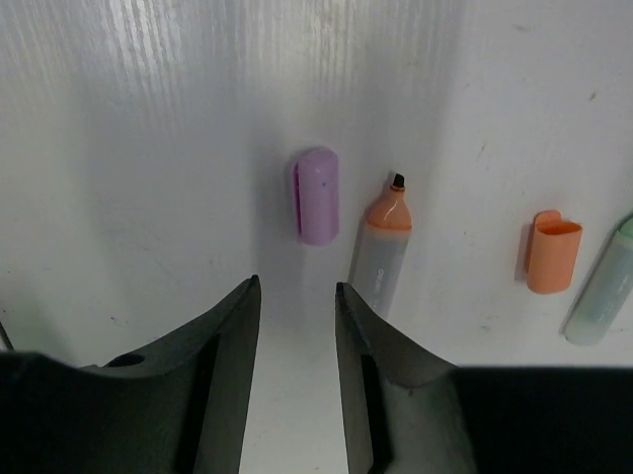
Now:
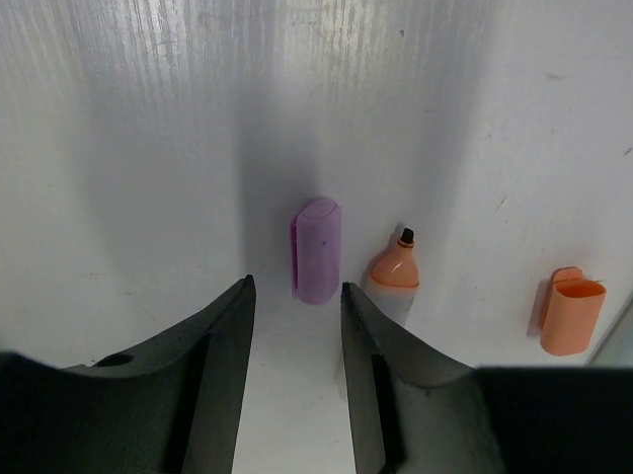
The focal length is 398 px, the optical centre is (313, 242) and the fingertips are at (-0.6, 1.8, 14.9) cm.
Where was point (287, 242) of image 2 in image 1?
[291, 189]
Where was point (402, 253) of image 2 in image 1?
[395, 197]
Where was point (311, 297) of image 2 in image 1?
[314, 239]
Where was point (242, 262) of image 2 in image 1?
[251, 212]
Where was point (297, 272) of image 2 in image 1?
[300, 216]
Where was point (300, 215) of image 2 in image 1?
[301, 160]
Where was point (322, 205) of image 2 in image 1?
[320, 152]
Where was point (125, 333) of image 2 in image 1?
[142, 289]
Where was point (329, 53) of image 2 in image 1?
[321, 11]
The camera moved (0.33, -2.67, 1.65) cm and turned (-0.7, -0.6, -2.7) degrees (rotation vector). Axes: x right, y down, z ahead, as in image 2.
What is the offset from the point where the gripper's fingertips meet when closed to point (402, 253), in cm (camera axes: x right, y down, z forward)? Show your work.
In image 1: (395, 197)
Lens distortion: small
With the camera's turn undone = (395, 197) rotated by (0.7, 0.6, 2.7) degrees = (402, 196)
Disparity in y = 196 - 253 = -57 px
Pixels from centre = 196 - 242 = -46 px
Depth = (focal length * move down - pixels from centre * move ahead) / disparity = (398 * (-2.67) - (-46) * 1.65) / (-57) = (-1062.66 - (-75.9)) / (-57) = -986.76 / (-57) = 17.3 cm
Right of the camera = (x - centre x) * depth / focal length = (402 - 313) * 17.3 / 398 = 3.9 cm
Down from the camera = (y - centre y) * depth / focal length = (253 - 242) * 17.3 / 398 = 0.5 cm
Offset = (right, down, depth) - fingertips = (3.9, 0.5, 17.3) - (-0.6, 1.8, 14.9) = (4.5, -1.3, 2.4) cm
Between the fingers? no
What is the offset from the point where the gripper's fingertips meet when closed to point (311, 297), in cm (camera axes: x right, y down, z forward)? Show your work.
In image 1: (314, 239)
Lens distortion: small
With the camera's turn undone = (314, 239) rotated by (0.7, 0.6, 2.7) degrees = (318, 234)
Disparity in y = 234 - 297 = -63 px
Pixels from centre = 234 - 242 = -8 px
Depth = (focal length * move down - pixels from centre * move ahead) / disparity = (398 * (-2.67) - (-8) * 1.65) / (-63) = (-1062.66 - (-13.2)) / (-63) = -1049.46 / (-63) = 16.7 cm
Right of the camera = (x - centre x) * depth / focal length = (311 - 313) * 16.7 / 398 = -0.1 cm
Down from the camera = (y - centre y) * depth / focal length = (297 - 242) * 16.7 / 398 = 2.3 cm
Offset = (right, down, depth) - fingertips = (-0.1, 2.3, 16.7) - (-0.6, 1.8, 14.9) = (0.5, 0.5, 1.8) cm
Between the fingers? maybe
